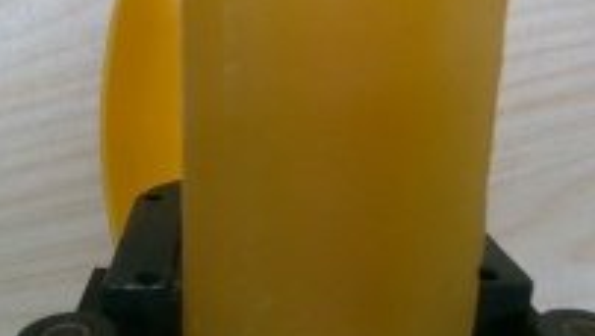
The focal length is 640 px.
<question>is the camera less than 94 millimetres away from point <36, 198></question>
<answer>no</answer>
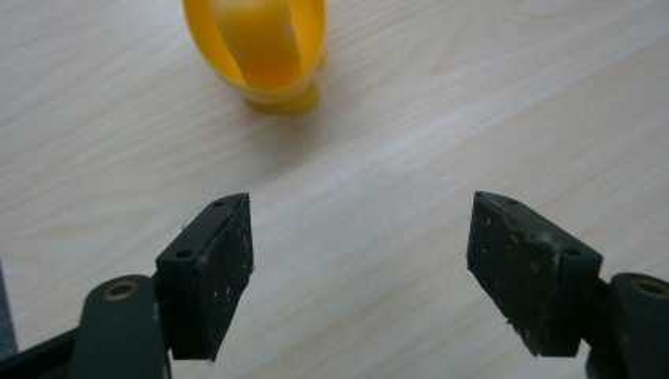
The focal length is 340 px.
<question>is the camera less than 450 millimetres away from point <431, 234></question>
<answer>yes</answer>
